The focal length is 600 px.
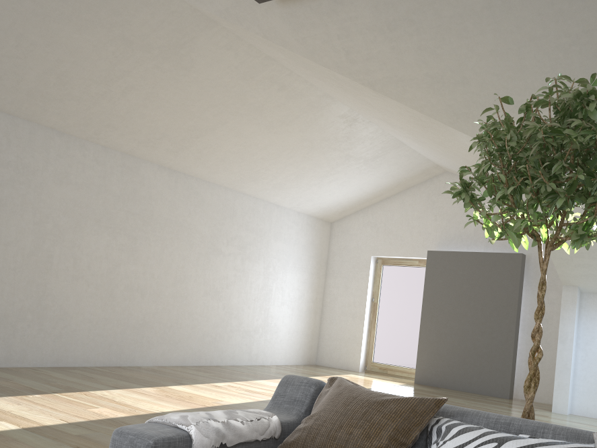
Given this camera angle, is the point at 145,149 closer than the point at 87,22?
No

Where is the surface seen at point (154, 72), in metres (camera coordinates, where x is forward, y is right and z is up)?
(6.66, -1.52, 1.60)

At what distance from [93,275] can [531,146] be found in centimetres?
637

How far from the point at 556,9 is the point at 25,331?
247 inches

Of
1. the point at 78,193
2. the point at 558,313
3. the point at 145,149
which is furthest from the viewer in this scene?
the point at 558,313

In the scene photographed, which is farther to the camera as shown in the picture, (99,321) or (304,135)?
(304,135)

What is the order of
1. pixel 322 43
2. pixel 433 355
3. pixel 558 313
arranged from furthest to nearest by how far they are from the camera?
1. pixel 433 355
2. pixel 558 313
3. pixel 322 43

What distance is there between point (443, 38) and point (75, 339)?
548cm

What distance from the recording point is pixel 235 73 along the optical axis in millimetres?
6907

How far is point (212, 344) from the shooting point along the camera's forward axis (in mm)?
9203

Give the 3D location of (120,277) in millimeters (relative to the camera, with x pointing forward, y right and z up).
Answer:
(7950, -2321, -713)

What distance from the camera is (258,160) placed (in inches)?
349

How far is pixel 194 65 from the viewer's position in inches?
262

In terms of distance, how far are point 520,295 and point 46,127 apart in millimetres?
6918

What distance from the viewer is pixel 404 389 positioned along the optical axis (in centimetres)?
856

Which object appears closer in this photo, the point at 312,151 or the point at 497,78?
the point at 497,78

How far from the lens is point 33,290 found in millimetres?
7041

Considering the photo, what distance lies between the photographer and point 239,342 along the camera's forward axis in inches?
381

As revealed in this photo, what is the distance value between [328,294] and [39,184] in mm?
5866

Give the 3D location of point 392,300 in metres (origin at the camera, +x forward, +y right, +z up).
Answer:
(10.82, 1.72, -1.39)

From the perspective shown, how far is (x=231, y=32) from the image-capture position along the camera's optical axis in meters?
6.28

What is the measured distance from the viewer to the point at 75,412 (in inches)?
183

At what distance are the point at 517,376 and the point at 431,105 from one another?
5.20m
